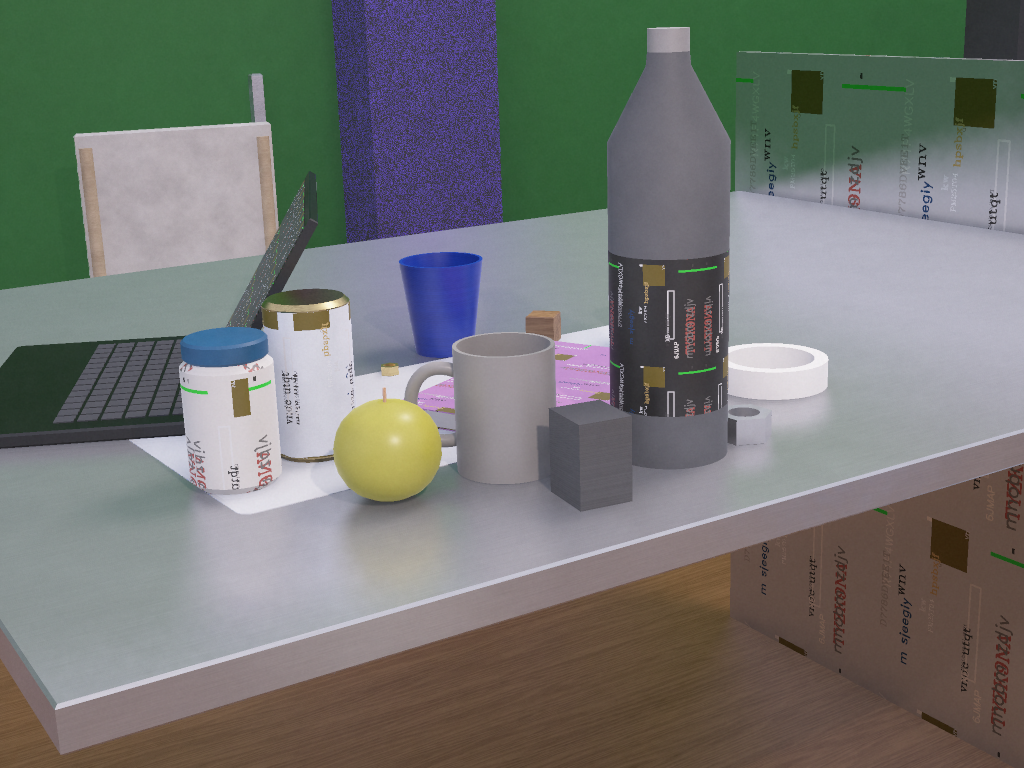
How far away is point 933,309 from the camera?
1480 millimetres

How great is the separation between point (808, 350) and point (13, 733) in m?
1.57

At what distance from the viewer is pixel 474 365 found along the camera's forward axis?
984 millimetres

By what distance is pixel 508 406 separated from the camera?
98.6 centimetres

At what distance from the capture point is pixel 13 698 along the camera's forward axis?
235.6cm

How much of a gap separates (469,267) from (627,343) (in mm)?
346

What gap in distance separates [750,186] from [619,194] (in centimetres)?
138.5

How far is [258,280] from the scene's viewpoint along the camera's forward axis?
1297mm

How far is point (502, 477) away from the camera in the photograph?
100.1 cm

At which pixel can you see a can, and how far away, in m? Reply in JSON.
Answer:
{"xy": [310, 369], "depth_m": 1.038}

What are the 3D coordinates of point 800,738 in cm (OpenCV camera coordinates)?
(44.3, 54.4, 215.2)

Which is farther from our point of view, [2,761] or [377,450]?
[2,761]

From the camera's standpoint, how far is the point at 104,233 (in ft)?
9.99

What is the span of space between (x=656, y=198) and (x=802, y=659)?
1600 mm

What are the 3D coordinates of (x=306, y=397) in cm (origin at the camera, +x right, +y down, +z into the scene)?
(-15.3, 1.0, 104.3)

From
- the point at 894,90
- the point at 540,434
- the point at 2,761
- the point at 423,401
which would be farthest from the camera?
the point at 2,761

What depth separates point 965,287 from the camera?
1.58 metres

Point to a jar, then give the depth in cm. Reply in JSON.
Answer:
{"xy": [230, 410], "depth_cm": 97.7}

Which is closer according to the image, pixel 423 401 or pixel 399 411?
pixel 399 411
